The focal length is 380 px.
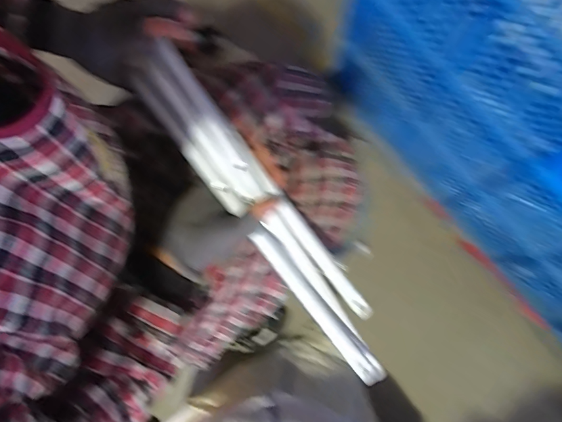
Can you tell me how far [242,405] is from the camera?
608 millimetres

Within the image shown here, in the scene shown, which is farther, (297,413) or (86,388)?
(297,413)

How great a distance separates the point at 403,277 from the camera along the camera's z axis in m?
0.882

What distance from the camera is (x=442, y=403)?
811 mm

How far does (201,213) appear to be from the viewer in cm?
38.7

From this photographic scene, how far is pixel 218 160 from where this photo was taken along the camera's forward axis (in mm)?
406

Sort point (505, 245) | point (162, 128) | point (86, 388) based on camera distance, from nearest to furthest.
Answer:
point (86, 388) < point (162, 128) < point (505, 245)

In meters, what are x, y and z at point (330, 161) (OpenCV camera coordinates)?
(0.057, -0.058, 0.455)

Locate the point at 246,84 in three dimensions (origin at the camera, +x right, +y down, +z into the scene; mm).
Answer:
(-39, -140, 423)

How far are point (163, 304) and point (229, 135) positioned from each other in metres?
0.187

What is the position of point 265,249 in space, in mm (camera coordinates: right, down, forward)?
(-16, 39, 391)

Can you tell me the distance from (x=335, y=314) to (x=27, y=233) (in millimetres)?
287

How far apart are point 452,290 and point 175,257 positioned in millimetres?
691

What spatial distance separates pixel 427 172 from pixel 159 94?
0.538 m

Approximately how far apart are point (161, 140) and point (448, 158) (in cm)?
49.0

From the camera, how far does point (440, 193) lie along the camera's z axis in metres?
0.772

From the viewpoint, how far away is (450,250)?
864 millimetres

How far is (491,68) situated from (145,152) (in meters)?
0.428

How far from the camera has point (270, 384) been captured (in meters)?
0.663

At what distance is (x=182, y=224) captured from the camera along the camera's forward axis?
37.8cm

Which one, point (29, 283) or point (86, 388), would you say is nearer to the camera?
point (29, 283)

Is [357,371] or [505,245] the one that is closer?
[357,371]

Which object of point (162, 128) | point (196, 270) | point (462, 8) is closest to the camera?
point (196, 270)
